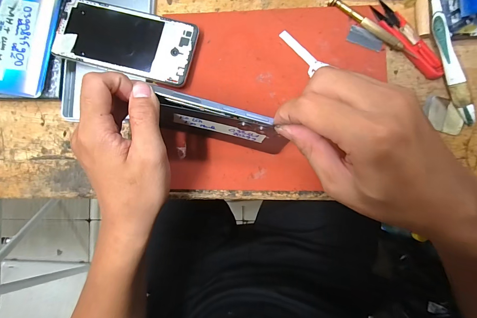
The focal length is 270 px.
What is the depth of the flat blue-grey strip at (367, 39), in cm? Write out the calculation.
Opposite edges: (348, 31), (383, 46)
True size across the line of sight ≈ 4.0 cm
Size in pixels = √((383 − 348)² + (46 − 31)²) = 38 px
Distance = focal length × true size ÷ size in pixels = 270 × 4.0 ÷ 38 = 28.4 cm
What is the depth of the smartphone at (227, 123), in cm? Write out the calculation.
Opposite edges: (160, 106), (288, 142)
True size across the line of sight ≈ 12.9 cm
Size in pixels = √((288 − 160)² + (142 − 106)²) = 133 px
Distance = focal length × true size ÷ size in pixels = 270 × 12.9 ÷ 133 = 26.2 cm
